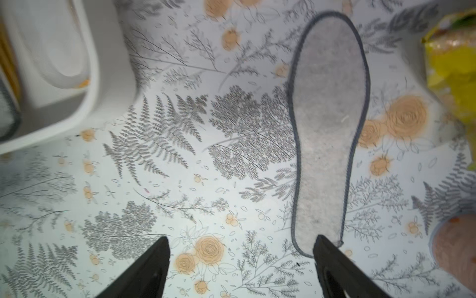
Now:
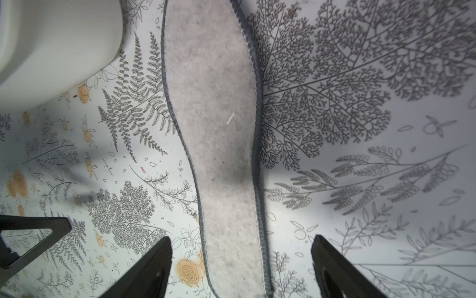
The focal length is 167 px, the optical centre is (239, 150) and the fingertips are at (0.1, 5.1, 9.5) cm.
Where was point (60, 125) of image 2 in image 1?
[55, 159]
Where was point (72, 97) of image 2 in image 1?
[74, 136]
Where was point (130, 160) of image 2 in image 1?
[134, 184]
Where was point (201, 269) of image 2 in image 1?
[196, 257]
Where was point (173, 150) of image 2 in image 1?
[174, 173]
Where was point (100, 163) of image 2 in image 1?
[101, 189]
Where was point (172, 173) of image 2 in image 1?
[173, 189]
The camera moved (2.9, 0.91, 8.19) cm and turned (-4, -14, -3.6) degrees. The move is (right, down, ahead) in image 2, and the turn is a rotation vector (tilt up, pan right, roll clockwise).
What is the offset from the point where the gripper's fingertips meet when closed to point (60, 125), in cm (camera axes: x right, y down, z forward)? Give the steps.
Match in image 1: (55, 159)
Lens distortion: small
Without the rotation = (55, 159) rotated by (4, 14, 3.6) degrees = (127, 138)
Parallax in x = 127 - 60 = 67 px
Pixels from centre = 127 - 239 = -112 px
Depth = (focal length · move right - pixels from centre · move ahead) / parallax = (167 · 2.9 - (-112) · 8.19) / 67 = (484.3 - (-917.28)) / 67 = 1401.58 / 67 = 20.9 cm
Right of the camera ≈ -22.6 cm
Down from the camera ≈ -3.0 cm
Offset = (right, down, depth) - fingertips = (-22.6, -3.0, 20.9) - (0.1, 5.1, 9.5) = (-22.7, -8.1, 11.4) cm
Between the fingers? no
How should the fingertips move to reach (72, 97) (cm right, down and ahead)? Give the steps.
Match in image 1: (74, 136)
Lens distortion: small
Without the rotation = (74, 136) rotated by (4, 14, 3.6) degrees = (140, 120)
Parallax in x = 140 - 72 = 68 px
Pixels from centre = 140 - 239 = -99 px
Depth = (focal length · move right - pixels from centre · move ahead) / parallax = (167 · 2.9 - (-99) · 8.19) / 68 = (484.3 - (-810.81)) / 68 = 1295.11 / 68 = 19.0 cm
Right of the camera ≈ -19.2 cm
Down from the camera ≈ -5.6 cm
Offset = (right, down, depth) - fingertips = (-19.2, -5.6, 19.0) - (0.1, 5.1, 9.5) = (-19.3, -10.7, 9.5) cm
Between the fingers? no
